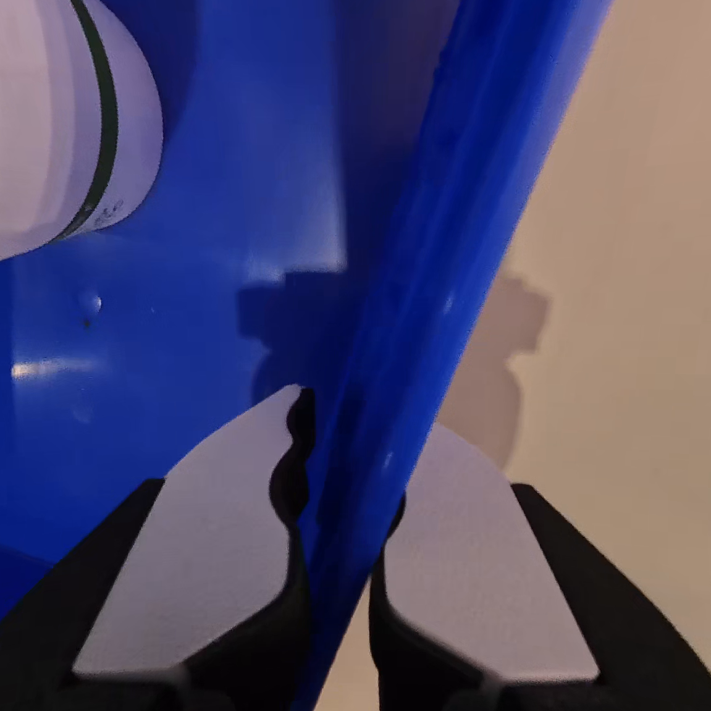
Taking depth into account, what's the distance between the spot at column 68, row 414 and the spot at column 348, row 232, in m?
0.125
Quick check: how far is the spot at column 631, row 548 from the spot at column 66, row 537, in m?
0.234
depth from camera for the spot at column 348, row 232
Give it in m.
0.156
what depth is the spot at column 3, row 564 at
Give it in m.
0.203
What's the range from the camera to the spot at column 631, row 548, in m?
0.183
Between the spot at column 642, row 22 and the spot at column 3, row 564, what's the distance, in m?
0.292
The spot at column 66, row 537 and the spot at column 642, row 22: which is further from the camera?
spot at column 66, row 537
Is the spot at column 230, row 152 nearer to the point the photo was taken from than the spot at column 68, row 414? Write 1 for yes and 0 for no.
1
